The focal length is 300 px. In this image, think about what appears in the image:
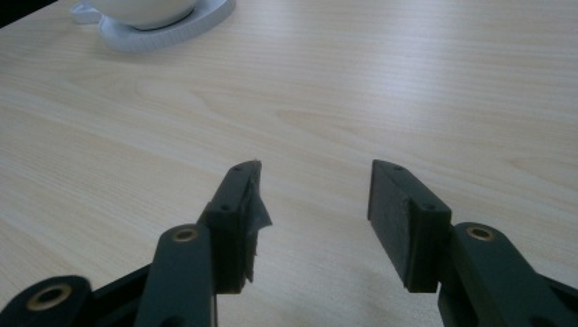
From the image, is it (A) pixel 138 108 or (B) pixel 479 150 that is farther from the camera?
(A) pixel 138 108

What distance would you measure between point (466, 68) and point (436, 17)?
0.272ft

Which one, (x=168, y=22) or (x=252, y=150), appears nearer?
(x=252, y=150)

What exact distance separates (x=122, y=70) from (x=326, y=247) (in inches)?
11.23

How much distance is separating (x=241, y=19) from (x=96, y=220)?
0.256 m

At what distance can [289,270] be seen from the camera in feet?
0.471

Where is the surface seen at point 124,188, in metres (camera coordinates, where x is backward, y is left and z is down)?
(-0.197, 0.110, 0.017)

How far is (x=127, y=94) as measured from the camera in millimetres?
273

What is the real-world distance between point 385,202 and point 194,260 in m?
0.059

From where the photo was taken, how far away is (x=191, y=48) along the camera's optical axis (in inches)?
12.21

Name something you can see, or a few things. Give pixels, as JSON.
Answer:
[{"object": "bowl", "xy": [146, 10]}]

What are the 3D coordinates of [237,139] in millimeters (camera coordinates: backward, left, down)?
(-209, 36, -17)

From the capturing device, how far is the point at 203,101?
245mm

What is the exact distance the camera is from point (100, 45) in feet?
1.171

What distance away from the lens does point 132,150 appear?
22.1cm

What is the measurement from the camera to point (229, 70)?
269 mm

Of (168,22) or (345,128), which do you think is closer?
(345,128)

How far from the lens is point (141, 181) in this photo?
199 mm
